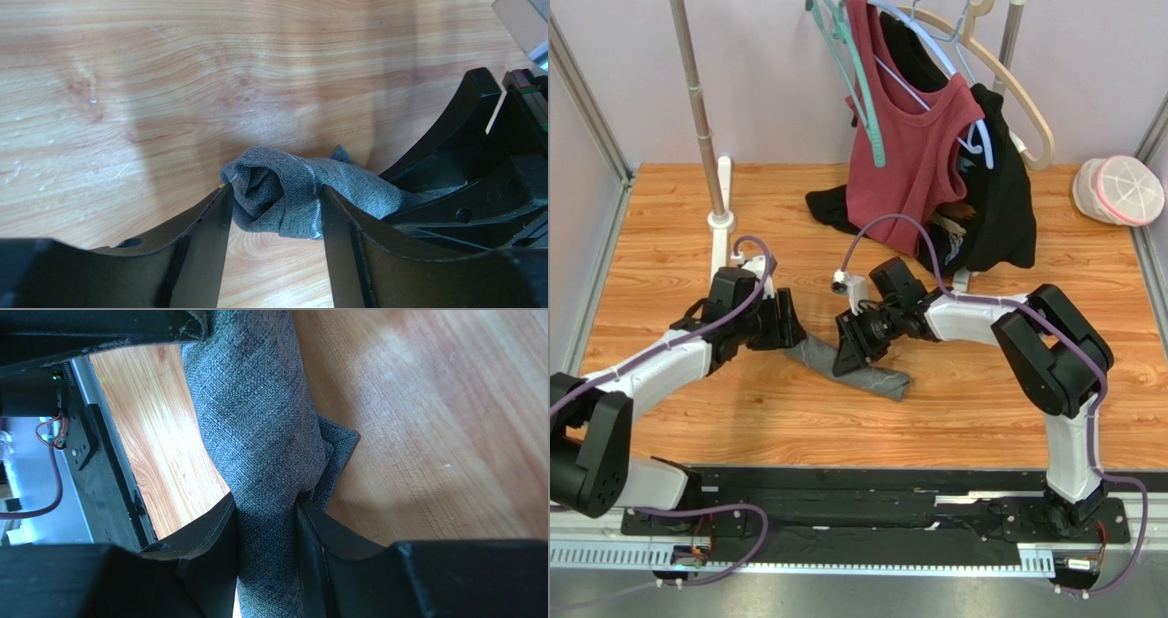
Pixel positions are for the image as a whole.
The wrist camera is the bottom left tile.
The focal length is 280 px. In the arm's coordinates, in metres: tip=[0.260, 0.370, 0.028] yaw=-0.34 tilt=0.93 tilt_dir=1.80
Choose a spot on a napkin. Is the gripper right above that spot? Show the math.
Napkin: at (257, 425)
Going straight down, the gripper lands at: (284, 489)
Offset right in the picture ≈ 0.020 m, ignoring height (the point only appears left of the landing spot because of the viewpoint)
Offset up in the picture ≈ 0.037 m
Picture right, in the arm's axes = (cos(yaw), sin(yaw)) = (cos(-0.34), sin(-0.34)) = (0.943, -0.333)
Picture up, in the arm's axes = (-sin(yaw), cos(yaw)) = (0.333, 0.943)
Move = offset right · picture right + offset up · picture up = 0.020 · (0.943, -0.333) + 0.037 · (0.333, 0.943) = (0.031, 0.028) m
New position = tip + move = (0.260, 0.370) + (0.031, 0.028) = (0.291, 0.398) m
Distance to move = √(0.031² + 0.028²) = 0.042 m
Lined up (within 0.02 m)? 0.042 ≥ 0.02, so no
